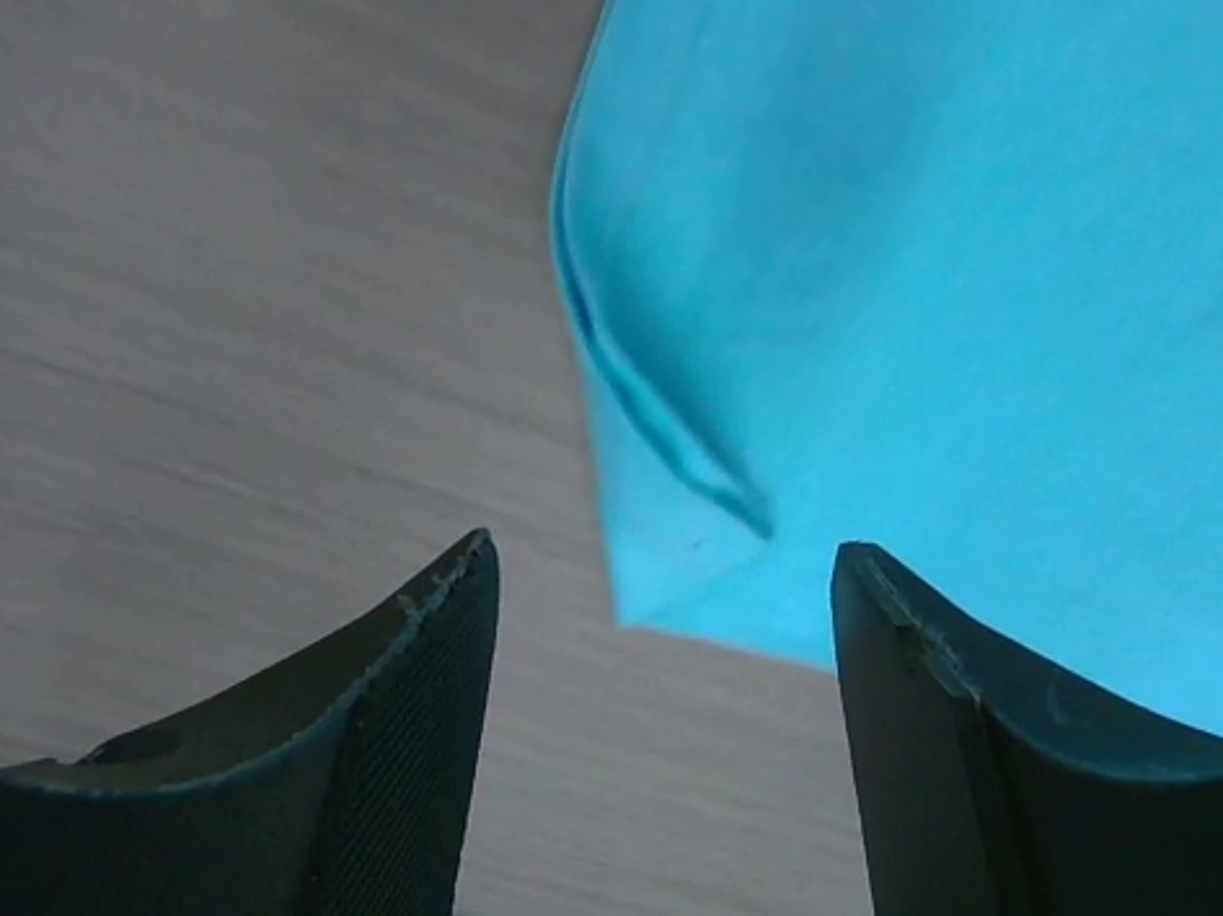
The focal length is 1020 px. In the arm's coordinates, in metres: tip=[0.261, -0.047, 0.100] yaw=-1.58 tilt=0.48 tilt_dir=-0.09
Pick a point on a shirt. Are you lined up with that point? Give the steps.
Shirt: at (1030, 252)
Where the gripper would land: (658, 369)
Gap right in the image ≈ 0.082 m
Gap up in the image ≈ 0.027 m
Image right, in the arm's axes = (cos(yaw), sin(yaw)) = (cos(-1.58), sin(-1.58)) = (-0.009, -1.000)
Image up, in the arm's axes = (-sin(yaw), cos(yaw)) = (1.000, -0.009)
Move = gap right * image right + gap up * image up = 0.082 * (-0.009, -1.000) + 0.027 * (1.000, -0.009) = (0.026, -0.082) m
New position = tip + move = (0.261, -0.047) + (0.026, -0.082) = (0.287, -0.129) m
Distance to move = sqrt(0.026^2 + (-0.082)^2) = 0.086 m
Lined up (within 0.02 m)? 0.086 >= 0.02, so no
